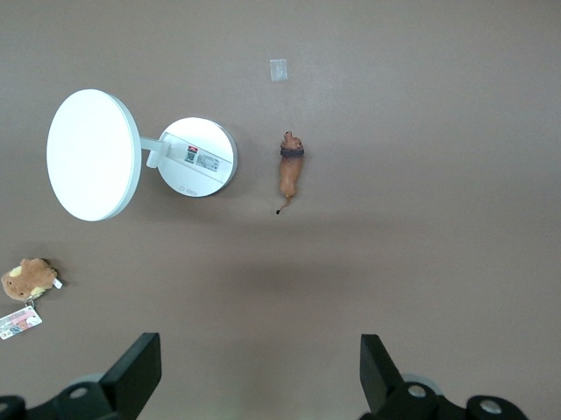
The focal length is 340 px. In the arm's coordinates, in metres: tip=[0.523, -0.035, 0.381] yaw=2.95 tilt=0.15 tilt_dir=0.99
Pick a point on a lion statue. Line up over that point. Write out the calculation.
Lion statue: pixel (290, 171)
Going straight down, the gripper lands at: (290, 199)
Error right in the picture ≈ 0.003 m
Error up in the picture ≈ 0.048 m
Picture right, in the arm's axes = (cos(yaw), sin(yaw)) = (cos(2.95), sin(2.95)) = (-0.982, 0.190)
Picture up, in the arm's axes = (-sin(yaw), cos(yaw)) = (-0.190, -0.982)
Move = error right * picture right + error up * picture up = 0.003 * (-0.982, 0.190) + 0.048 * (-0.190, -0.982) = (-0.012, -0.047) m
Target = tip + move = (0.523, -0.035) + (-0.012, -0.047) = (0.511, -0.082) m
Length of the move = sqrt((-0.012)^2 + (-0.047)^2) = 0.049 m
Lined up already (within 0.02 m)? 0.049 >= 0.02, so no
